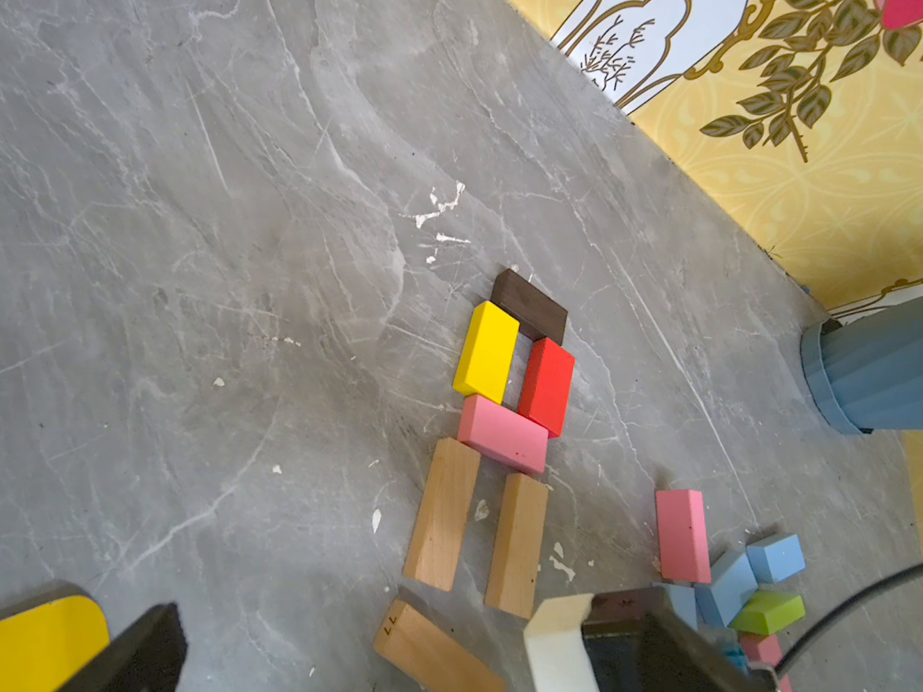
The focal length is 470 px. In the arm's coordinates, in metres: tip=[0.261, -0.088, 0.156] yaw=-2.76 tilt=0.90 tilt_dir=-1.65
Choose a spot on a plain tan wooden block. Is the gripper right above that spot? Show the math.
Plain tan wooden block: at (414, 644)
Where the gripper would land: (246, 574)
Error right in the image ≈ 0.083 m
Error up in the image ≈ -0.033 m
Image right, in the arm's axes = (cos(yaw), sin(yaw)) = (cos(-2.76), sin(-2.76)) = (-0.928, -0.372)
Image up, in the arm's axes = (-sin(yaw), cos(yaw)) = (0.372, -0.928)
Move = error right · image right + error up · image up = 0.083 · (-0.928, -0.372) + (-0.033) · (0.372, -0.928) = (-0.089, 0.000) m
Goal = tip + move = (0.261, -0.088) + (-0.089, 0.000) = (0.172, -0.088) m
Distance to move = √((-0.089)² + 0.000²) = 0.089 m
Lined up (within 0.02 m)? 0.089 ≥ 0.02, so no
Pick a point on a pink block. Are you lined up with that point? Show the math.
Pink block: at (497, 431)
Where the gripper would land: (246, 574)
Error right in the image ≈ 0.142 m
Error up in the image ≈ 0.072 m
Image right, in the arm's axes = (cos(yaw), sin(yaw)) = (cos(-2.76), sin(-2.76)) = (-0.928, -0.372)
Image up, in the arm's axes = (-sin(yaw), cos(yaw)) = (0.372, -0.928)
Move = error right · image right + error up · image up = 0.142 · (-0.928, -0.372) + 0.072 · (0.372, -0.928) = (-0.105, -0.120) m
Goal = tip + move = (0.261, -0.088) + (-0.105, -0.120) = (0.156, -0.208) m
Distance to move = √((-0.105)² + (-0.120)²) = 0.159 m
Lined up (within 0.02 m)? 0.159 ≥ 0.02, so no
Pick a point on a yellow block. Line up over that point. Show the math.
Yellow block: at (492, 333)
Where the gripper would land: (246, 574)
Error right in the image ≈ 0.142 m
Error up in the image ≈ 0.134 m
Image right, in the arm's axes = (cos(yaw), sin(yaw)) = (cos(-2.76), sin(-2.76)) = (-0.928, -0.372)
Image up, in the arm's axes = (-sin(yaw), cos(yaw)) = (0.372, -0.928)
Move = error right · image right + error up · image up = 0.142 · (-0.928, -0.372) + 0.134 · (0.372, -0.928) = (-0.082, -0.177) m
Goal = tip + move = (0.261, -0.088) + (-0.082, -0.177) = (0.179, -0.265) m
Distance to move = √((-0.082)² + (-0.177)²) = 0.195 m
Lined up before moving (within 0.02 m)? 0.195 ≥ 0.02, so no
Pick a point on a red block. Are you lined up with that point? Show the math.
Red block: at (544, 400)
Where the gripper would land: (246, 574)
Error right in the image ≈ 0.184 m
Error up in the image ≈ 0.096 m
Image right, in the arm's axes = (cos(yaw), sin(yaw)) = (cos(-2.76), sin(-2.76)) = (-0.928, -0.372)
Image up, in the arm's axes = (-sin(yaw), cos(yaw)) = (0.372, -0.928)
Move = error right · image right + error up · image up = 0.184 · (-0.928, -0.372) + 0.096 · (0.372, -0.928) = (-0.135, -0.158) m
Goal = tip + move = (0.261, -0.088) + (-0.135, -0.158) = (0.126, -0.246) m
Distance to move = √((-0.135)² + (-0.158)²) = 0.208 m
Lined up (within 0.02 m)? 0.208 ≥ 0.02, so no
